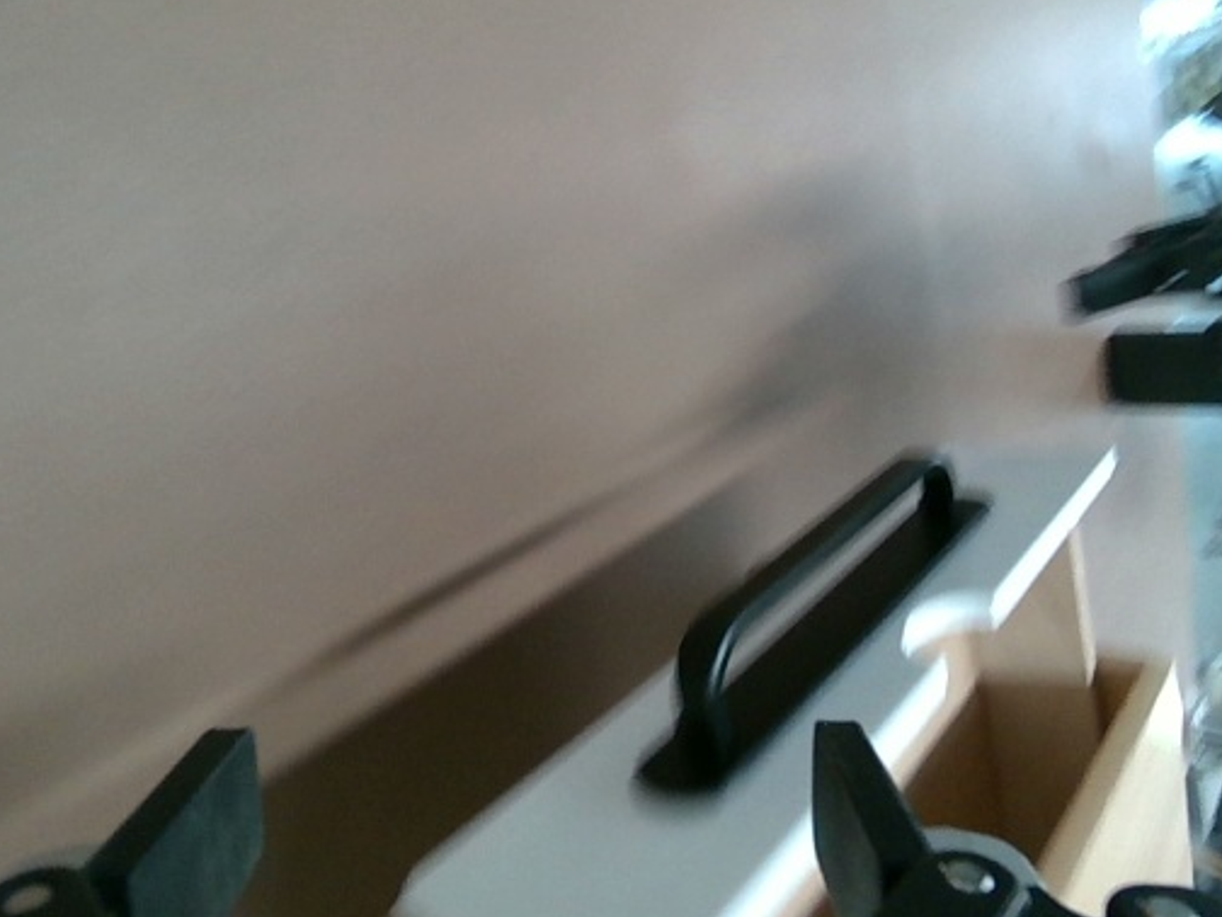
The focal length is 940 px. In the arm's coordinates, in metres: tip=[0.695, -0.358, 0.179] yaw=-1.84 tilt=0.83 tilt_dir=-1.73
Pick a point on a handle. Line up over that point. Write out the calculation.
Handle: pixel (723, 721)
Spot straight below the gripper: (131, 591)
Gap right in the image ≈ 0.109 m
Gap up in the image ≈ -0.036 m
Image right, in the arm's axes = (cos(yaw), sin(yaw)) = (cos(-1.84), sin(-1.84)) = (-0.266, -0.964)
Image up, in the arm's axes = (-sin(yaw), cos(yaw)) = (0.964, -0.266)
Move = gap right × image right + gap up × image up = 0.109 × (-0.266, -0.964) + (-0.036) × (0.964, -0.266) = (-0.064, -0.096) m
New position = tip + move = (0.695, -0.358) + (-0.064, -0.096) = (0.631, -0.454) m
Distance to move = √((-0.064)² + (-0.096)²) = 0.115 m
Lined up before moving (within 0.02 m)? 0.115 ≥ 0.02, so no
